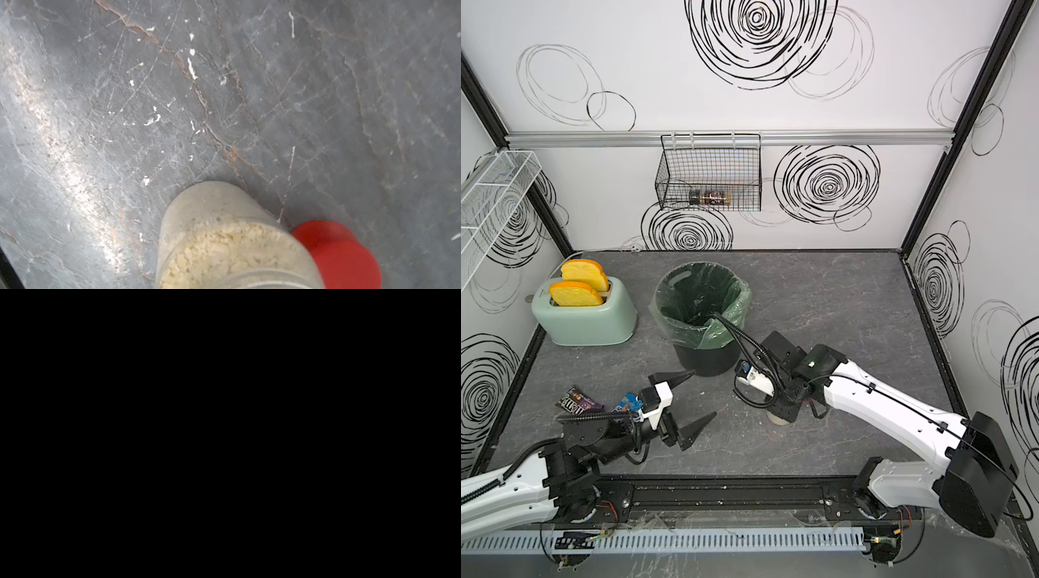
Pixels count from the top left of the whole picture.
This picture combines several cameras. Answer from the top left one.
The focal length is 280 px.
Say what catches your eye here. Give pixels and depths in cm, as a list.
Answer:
- bench (229, 52): 19.5 cm

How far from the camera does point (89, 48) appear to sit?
6.87 inches

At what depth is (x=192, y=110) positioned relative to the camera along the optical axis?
0.631 feet

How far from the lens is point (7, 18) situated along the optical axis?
162 millimetres

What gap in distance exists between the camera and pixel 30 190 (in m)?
0.172

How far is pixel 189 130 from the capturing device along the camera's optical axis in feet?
0.632

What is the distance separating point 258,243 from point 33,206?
0.529ft

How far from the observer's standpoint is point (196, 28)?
0.619 ft

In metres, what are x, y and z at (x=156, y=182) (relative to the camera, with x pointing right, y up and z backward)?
(-0.054, -0.026, -0.190)

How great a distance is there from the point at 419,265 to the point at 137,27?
0.909ft

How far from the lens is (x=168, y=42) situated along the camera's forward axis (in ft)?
0.608

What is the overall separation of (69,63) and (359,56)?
199 millimetres

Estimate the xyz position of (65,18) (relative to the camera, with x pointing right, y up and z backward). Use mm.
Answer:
(-106, 76, -170)

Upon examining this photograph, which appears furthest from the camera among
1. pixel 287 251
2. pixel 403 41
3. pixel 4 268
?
pixel 403 41

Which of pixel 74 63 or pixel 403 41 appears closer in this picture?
pixel 74 63

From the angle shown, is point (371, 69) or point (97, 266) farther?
point (371, 69)

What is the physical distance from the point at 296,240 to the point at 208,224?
0.038m

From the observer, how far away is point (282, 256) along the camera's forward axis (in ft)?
0.346
